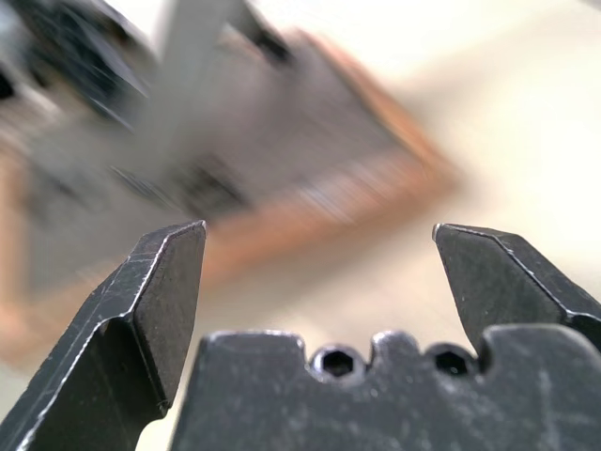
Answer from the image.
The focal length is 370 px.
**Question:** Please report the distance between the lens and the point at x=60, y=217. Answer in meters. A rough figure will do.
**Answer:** 0.20 metres.

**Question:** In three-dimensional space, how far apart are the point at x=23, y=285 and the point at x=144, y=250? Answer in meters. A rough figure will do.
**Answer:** 0.14 metres.

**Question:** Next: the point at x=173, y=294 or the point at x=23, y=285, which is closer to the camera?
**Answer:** The point at x=173, y=294.

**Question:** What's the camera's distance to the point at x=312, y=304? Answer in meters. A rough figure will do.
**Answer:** 0.15 metres.

